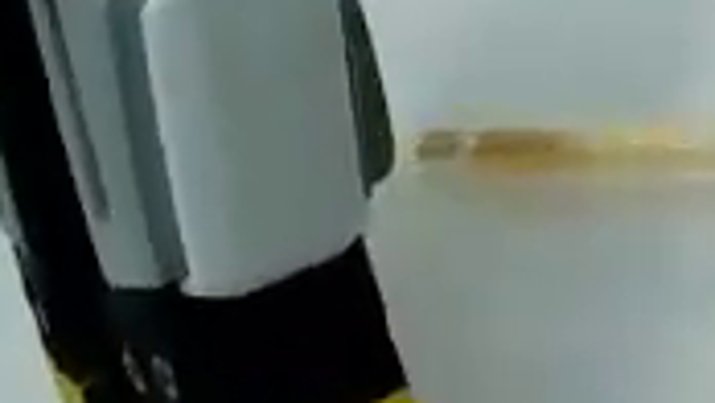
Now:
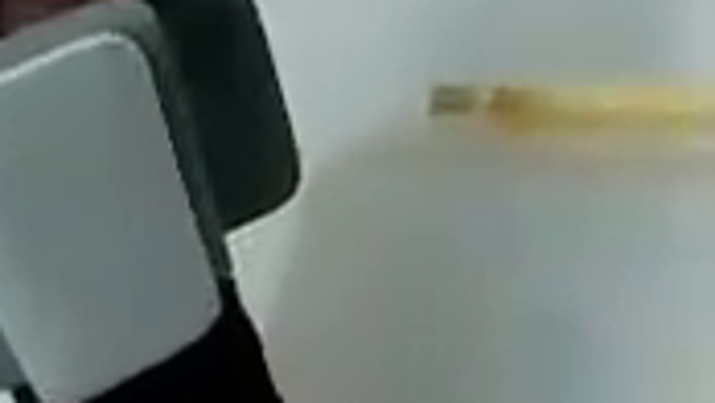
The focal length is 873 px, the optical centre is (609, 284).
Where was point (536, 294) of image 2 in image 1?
[534, 327]
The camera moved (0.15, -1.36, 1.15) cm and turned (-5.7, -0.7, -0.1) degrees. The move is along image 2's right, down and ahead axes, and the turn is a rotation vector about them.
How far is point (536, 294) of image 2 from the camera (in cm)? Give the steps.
In image 1: (534, 327)
Lens distortion: small
Without the rotation = (534, 327) rotated by (5.7, 0.7, 0.1) degrees = (545, 240)
Disparity in y = 240 - 294 = -54 px
Pixels from centre = 240 - 284 = -44 px
Depth = (focal length * move down - pixels from centre * move ahead) / disparity = (873 * (-1.36) - (-44) * 1.15) / (-54) = (-1187.28 - (-50.6)) / (-54) = -1136.68 / (-54) = 21.0 cm
